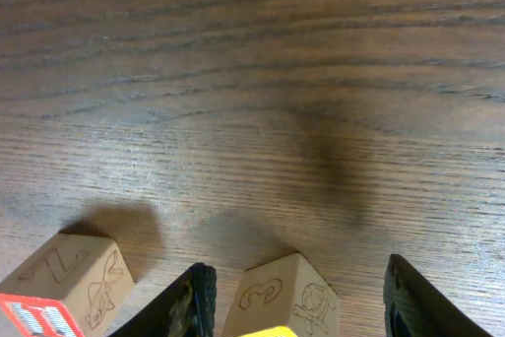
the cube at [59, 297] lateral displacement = left by 7.9 centimetres
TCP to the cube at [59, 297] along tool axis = 0.8 centimetres
